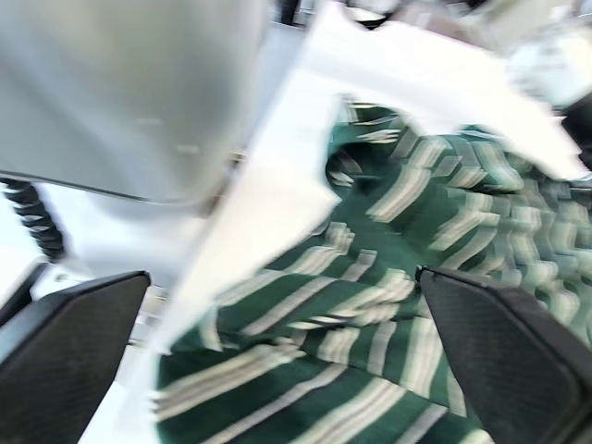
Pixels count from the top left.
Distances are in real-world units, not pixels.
- point <29, 383> distance from point <249, 219>: 16 cm
- point <577, 229> camera range: 25 cm
- sensor-to-point <249, 219> distance: 20 cm
- range to point <309, 198>: 22 cm
- point <407, 336> vs point <479, 133> farther: point <479, 133>
- distance point <479, 133> to point <407, 336>: 28 cm
- measured distance point <577, 229> to point <309, 198>: 25 cm
